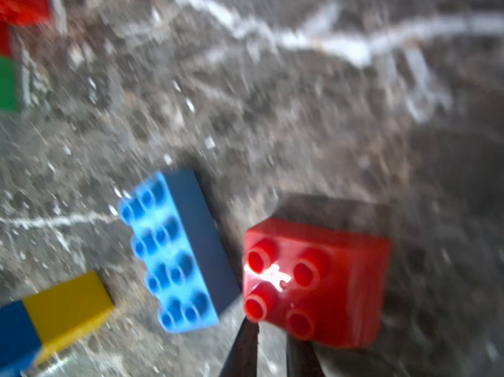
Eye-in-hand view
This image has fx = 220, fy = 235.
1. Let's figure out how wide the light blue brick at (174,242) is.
Around 1.5 inches.
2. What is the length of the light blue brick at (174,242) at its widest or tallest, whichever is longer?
Around 2.6 inches.
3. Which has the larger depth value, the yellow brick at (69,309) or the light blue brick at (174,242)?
The yellow brick.
